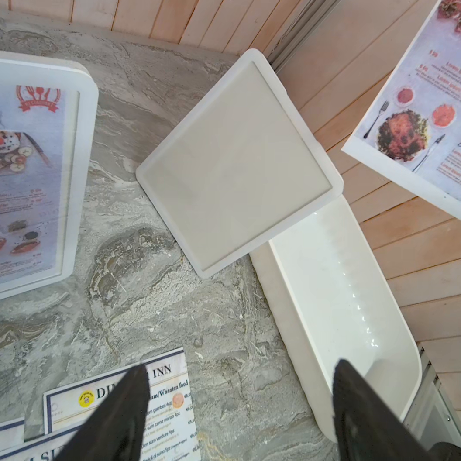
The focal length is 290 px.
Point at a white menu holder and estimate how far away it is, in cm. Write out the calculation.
Location: (240, 173)
Opposite edges: (193, 107), (275, 235)
Size in the image = √((275 − 193)² + (235 − 107)²) = 152 px
Actual size ≈ 16.1 cm
Distance from the camera = focal length × actual size ÷ size in the image = 290 × 16.1 ÷ 152 = 30.7 cm
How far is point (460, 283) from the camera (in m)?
0.59
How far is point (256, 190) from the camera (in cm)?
32.2
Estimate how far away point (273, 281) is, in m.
0.41
